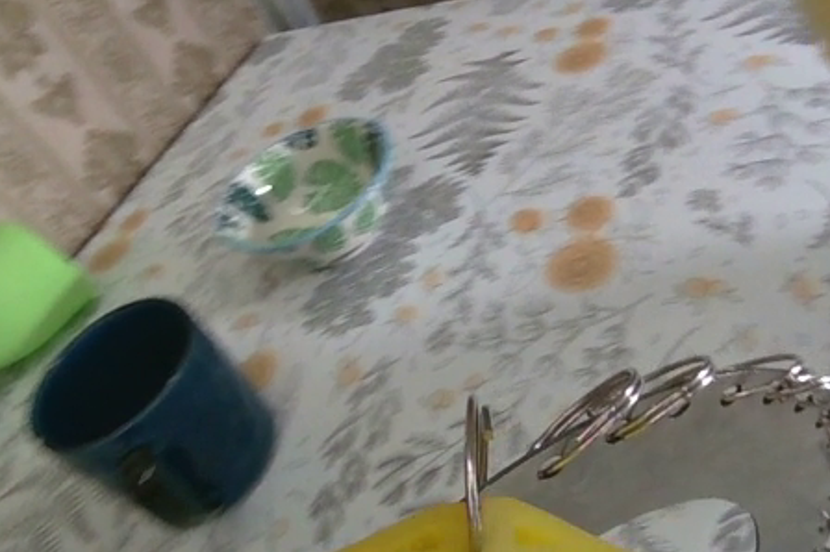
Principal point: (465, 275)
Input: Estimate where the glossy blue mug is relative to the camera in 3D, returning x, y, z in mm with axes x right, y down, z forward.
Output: (-127, 68, 322)
